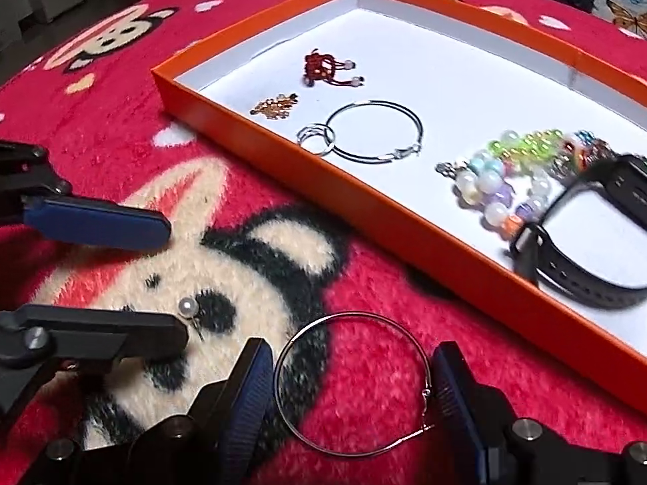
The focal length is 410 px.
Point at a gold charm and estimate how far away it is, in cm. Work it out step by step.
Pixel: (274, 106)
Opposite edges: (251, 109), (296, 104)
Size in the image = √((296 − 251)² + (109 − 104)²) = 45 px
Physical size ≈ 2.5 cm
Distance = focal length × physical size / size in the image = 410 × 2.5 / 45 = 22.8 cm
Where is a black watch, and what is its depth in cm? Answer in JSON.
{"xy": [614, 233], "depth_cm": 15.9}
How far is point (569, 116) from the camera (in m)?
0.21
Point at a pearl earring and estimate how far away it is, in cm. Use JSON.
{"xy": [188, 308], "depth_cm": 13.9}
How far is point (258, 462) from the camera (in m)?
0.11
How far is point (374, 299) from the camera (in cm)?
14.4
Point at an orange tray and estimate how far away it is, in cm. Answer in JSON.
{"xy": [401, 216], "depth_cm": 13.2}
